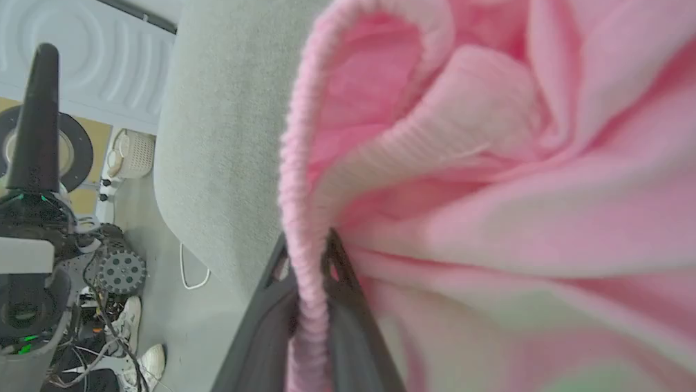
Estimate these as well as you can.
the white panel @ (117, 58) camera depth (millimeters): 1288
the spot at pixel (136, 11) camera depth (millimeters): 1299
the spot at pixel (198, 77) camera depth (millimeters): 332
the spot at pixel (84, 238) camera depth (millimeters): 201
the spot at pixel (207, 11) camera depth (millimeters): 344
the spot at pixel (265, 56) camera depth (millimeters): 237
